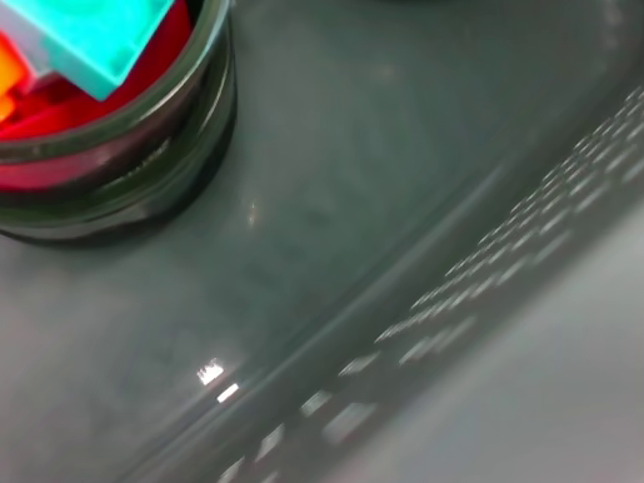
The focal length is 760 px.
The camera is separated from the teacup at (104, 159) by 121 mm.
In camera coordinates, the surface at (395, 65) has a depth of 206 mm.
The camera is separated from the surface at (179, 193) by 169 mm.
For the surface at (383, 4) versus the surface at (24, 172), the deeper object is the surface at (383, 4).
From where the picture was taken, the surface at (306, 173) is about 199 mm away.
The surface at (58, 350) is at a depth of 189 mm.
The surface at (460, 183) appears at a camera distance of 201 mm.
